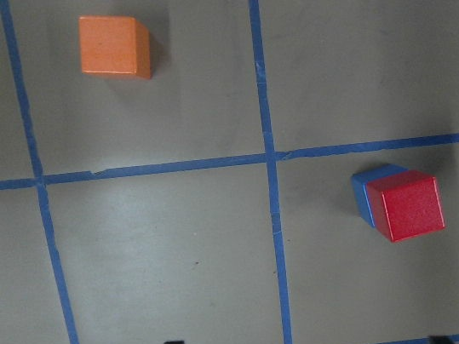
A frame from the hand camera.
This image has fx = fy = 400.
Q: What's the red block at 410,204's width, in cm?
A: 6.0 centimetres.
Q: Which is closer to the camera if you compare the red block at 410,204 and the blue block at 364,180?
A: The red block.
